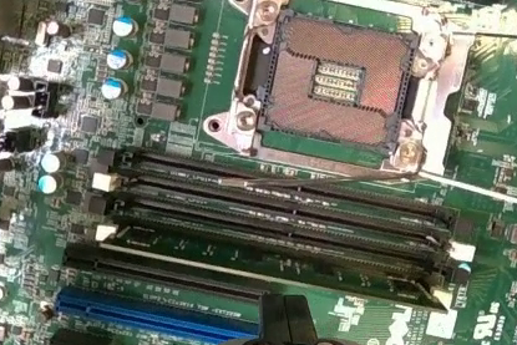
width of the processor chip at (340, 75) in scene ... 6 centimeters
